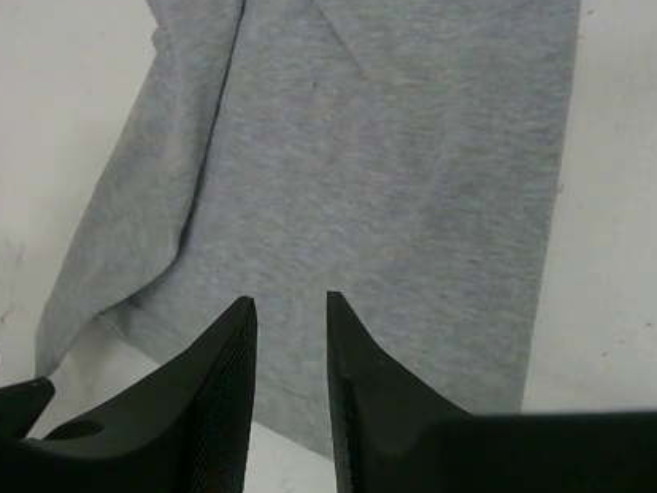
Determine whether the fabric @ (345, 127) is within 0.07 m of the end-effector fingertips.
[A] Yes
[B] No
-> [B] No
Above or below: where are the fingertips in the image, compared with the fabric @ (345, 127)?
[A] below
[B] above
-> [A] below
